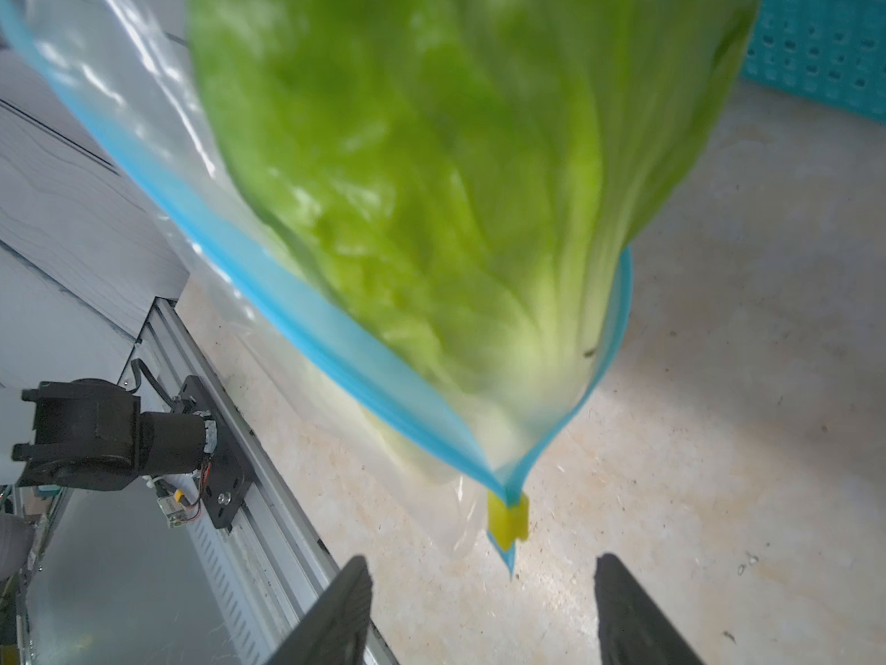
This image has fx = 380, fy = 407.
Question: What's the lateral misalignment of the basket seen at (880, 50) relative to the jaws? Reply in plain English.
Answer: Roughly 15.1 cm to the right for the basket seen at (880, 50).

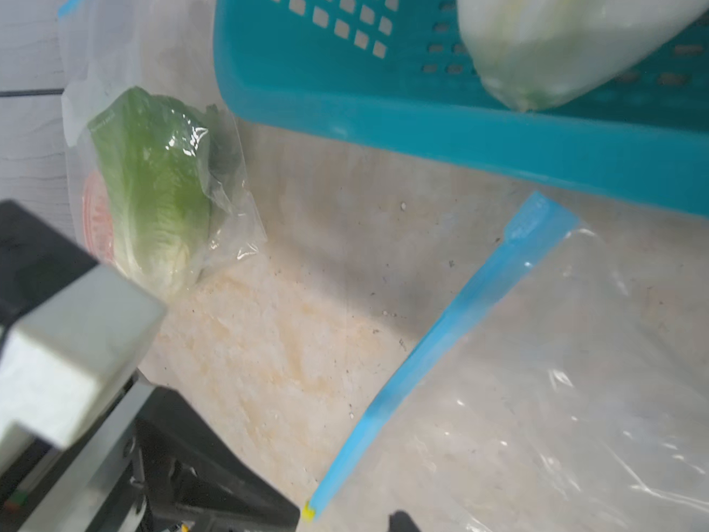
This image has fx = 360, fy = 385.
Question: What's the lateral misalignment of the blue zip strip seen at (541, 223) relative to the jaws? Reply in plain English.
Answer: Roughly 10.9 cm to the right for the blue zip strip seen at (541, 223).

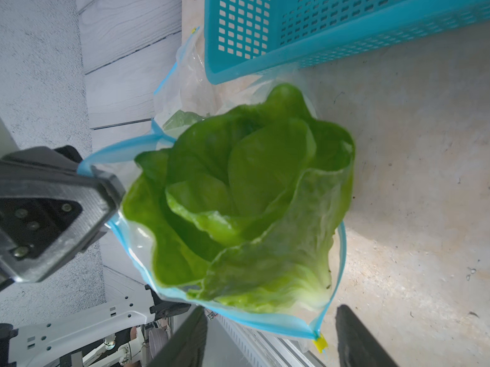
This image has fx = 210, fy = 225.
Question: What's the lateral misalignment of the basket seen at (267, 27) relative to the jaws? Reply in plain English.
Answer: Roughly 1.2 cm to the left for the basket seen at (267, 27).

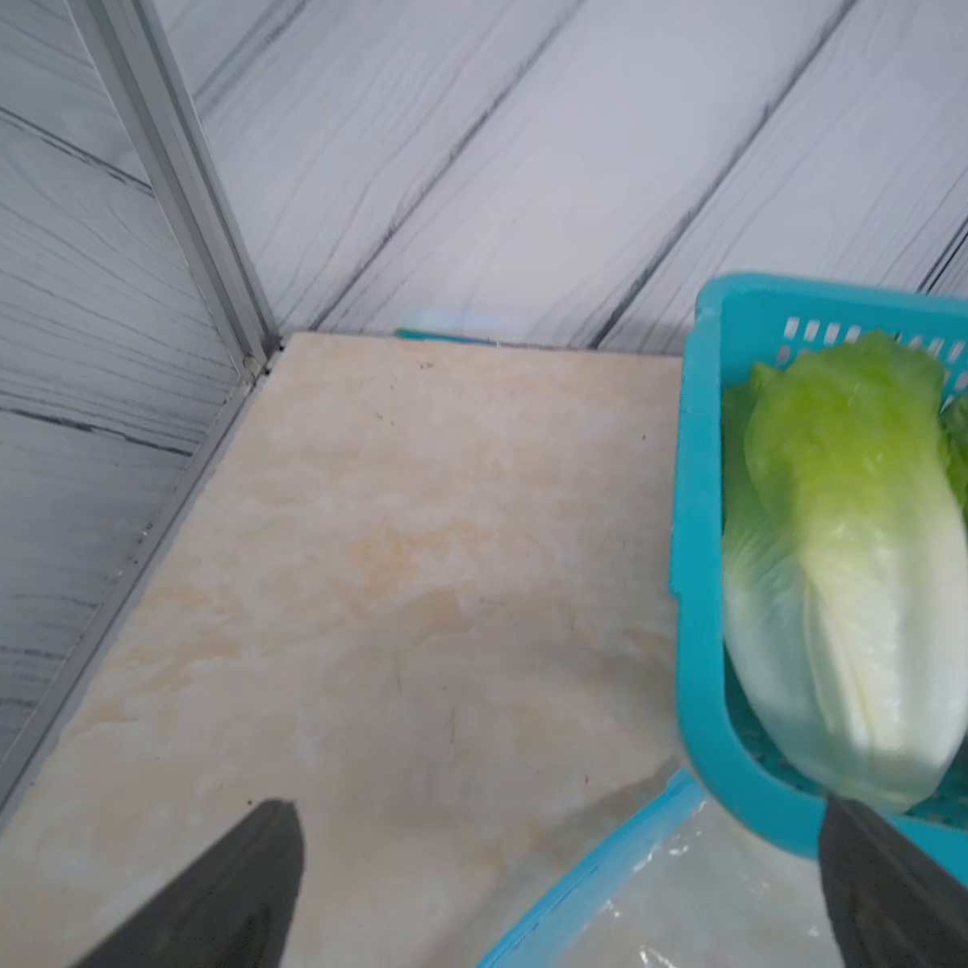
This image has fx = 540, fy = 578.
Question: What's the lateral misalignment of the teal basket seen at (765, 317) relative to the jaws? Reply in plain English.
Answer: Roughly 11.4 cm to the right for the teal basket seen at (765, 317).

